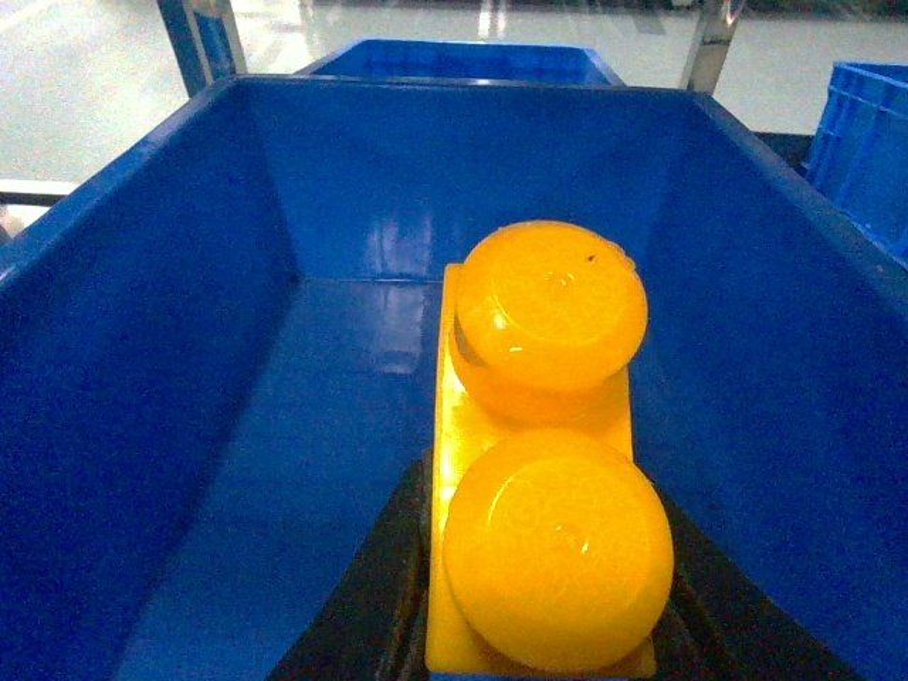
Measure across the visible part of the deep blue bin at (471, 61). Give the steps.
Actual size ≈ 34.6 cm
Endpoints: (327, 56), (609, 67)
Size in pixels = √((609 − 327)² + (67 − 56)²) = 282 px
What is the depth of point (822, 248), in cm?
24.9
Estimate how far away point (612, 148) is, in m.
0.426
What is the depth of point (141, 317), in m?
0.282
